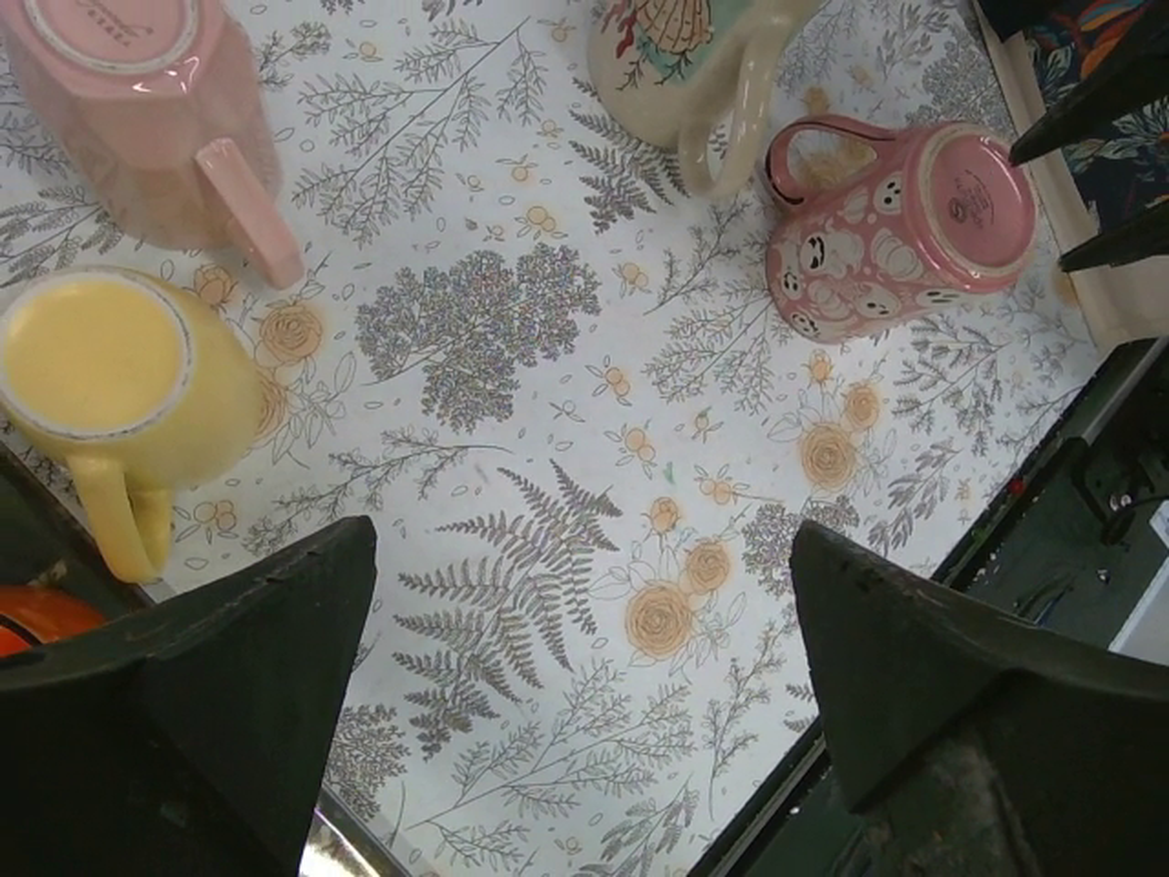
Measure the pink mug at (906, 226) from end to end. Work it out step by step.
Physical span ≈ 13.0 cm
Opposite edges: (776, 229), (1033, 224)
Span in the image = √((1033 - 776)² + (229 - 224)²) = 257 px
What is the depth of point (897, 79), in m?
0.48
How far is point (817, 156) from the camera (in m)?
0.45
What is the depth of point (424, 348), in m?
0.36
